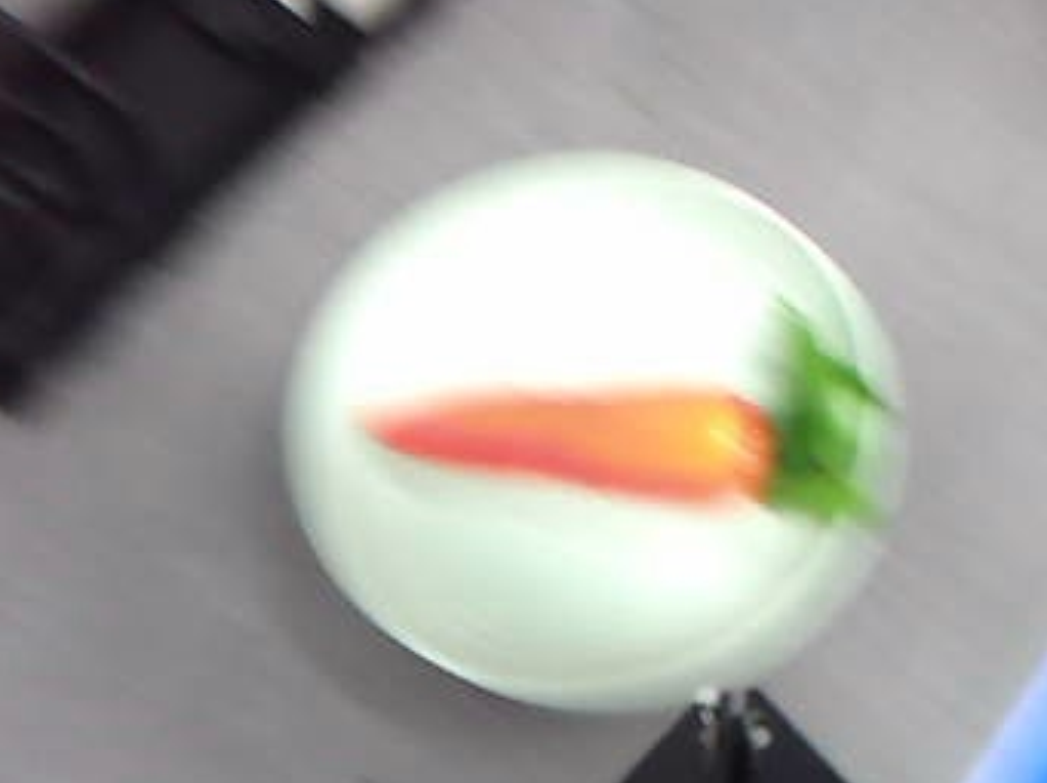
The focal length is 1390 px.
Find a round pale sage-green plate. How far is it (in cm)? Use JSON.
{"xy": [575, 268], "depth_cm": 52.0}
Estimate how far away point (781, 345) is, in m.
0.506
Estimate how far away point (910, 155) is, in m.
0.543
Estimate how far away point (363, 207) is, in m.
0.548
